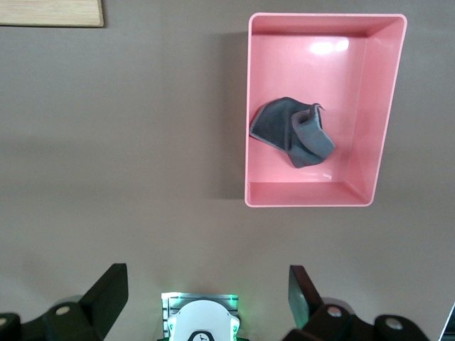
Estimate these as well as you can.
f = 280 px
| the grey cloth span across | 16.0 centimeters |
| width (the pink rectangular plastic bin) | 25.2 centimeters |
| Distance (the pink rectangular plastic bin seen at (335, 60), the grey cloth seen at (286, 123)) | 15.0 centimeters |
